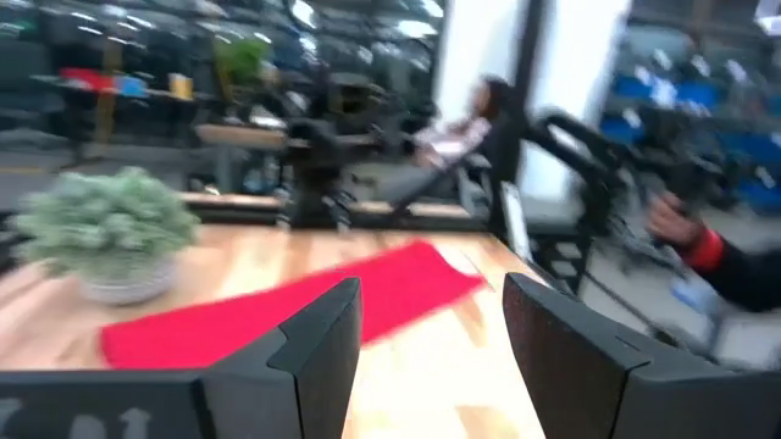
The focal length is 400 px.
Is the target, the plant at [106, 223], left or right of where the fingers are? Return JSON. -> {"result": "left"}
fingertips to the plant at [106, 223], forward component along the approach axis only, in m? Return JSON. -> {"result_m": 0.258}
